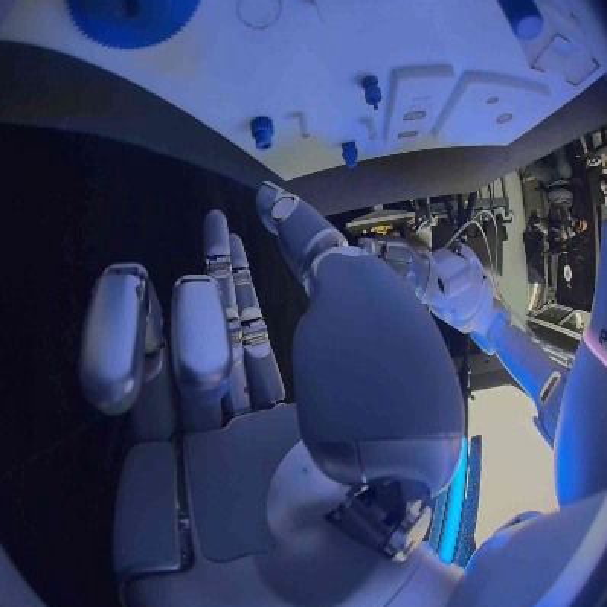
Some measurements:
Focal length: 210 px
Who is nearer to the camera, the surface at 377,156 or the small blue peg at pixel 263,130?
The small blue peg at pixel 263,130.
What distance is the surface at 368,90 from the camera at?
12.3 cm.
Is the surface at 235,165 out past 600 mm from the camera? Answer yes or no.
No.
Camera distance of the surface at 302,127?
16.4 cm.
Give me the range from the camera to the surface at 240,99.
12.3 cm.
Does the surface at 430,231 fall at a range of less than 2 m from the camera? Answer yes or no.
Yes.
